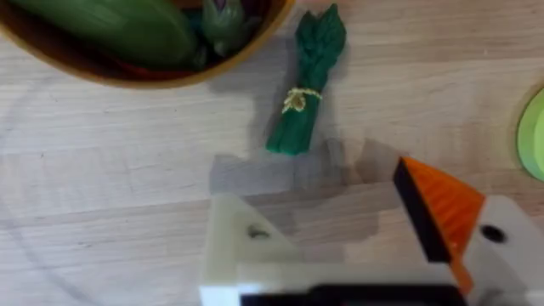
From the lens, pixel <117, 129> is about 21.6 centimeters away.
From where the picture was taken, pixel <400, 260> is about 26.5 centimeters away.
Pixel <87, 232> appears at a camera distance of 22.6 centimeters.
